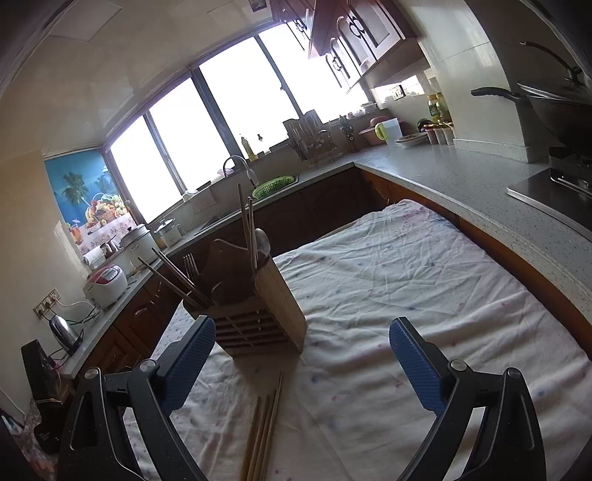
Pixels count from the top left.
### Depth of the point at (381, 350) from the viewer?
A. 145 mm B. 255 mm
B. 255 mm

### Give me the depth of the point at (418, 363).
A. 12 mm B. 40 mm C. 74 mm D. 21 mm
C. 74 mm

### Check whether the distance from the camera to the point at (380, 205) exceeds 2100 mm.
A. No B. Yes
A. No

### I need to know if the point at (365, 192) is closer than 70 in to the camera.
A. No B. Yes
B. Yes

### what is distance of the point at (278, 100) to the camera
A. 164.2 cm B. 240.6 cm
A. 164.2 cm

